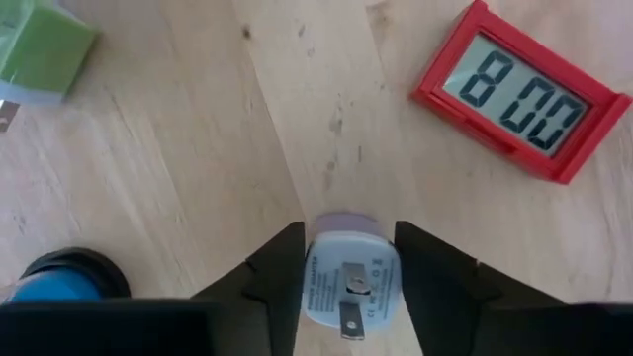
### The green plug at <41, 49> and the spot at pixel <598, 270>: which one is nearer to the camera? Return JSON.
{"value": "green plug at <41, 49>"}

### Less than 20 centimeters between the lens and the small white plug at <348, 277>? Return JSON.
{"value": true}

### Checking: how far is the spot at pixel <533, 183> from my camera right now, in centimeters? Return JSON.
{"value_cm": 12.4}

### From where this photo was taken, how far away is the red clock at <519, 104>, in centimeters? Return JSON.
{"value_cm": 10.9}

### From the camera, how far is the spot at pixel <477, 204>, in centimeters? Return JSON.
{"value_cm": 12.6}

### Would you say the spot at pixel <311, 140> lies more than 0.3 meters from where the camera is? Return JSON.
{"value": false}

